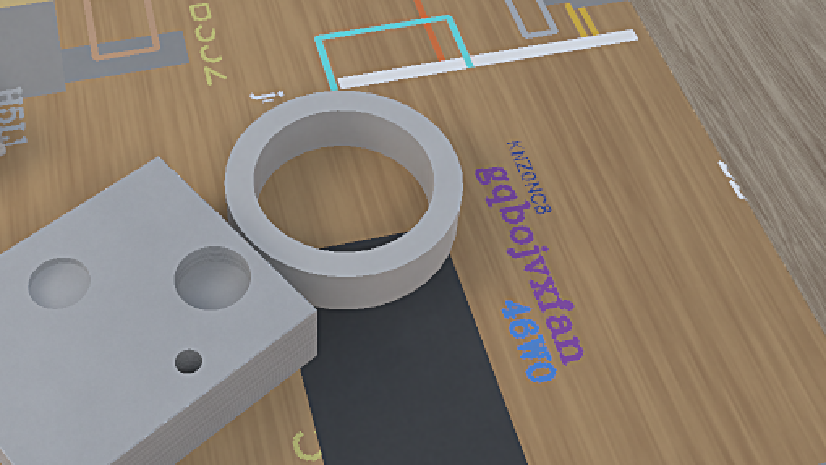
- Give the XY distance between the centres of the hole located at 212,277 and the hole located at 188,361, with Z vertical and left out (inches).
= 1.5
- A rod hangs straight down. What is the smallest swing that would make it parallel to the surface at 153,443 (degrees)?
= 1
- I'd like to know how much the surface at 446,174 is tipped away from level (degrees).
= 0
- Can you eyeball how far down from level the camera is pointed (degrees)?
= 54
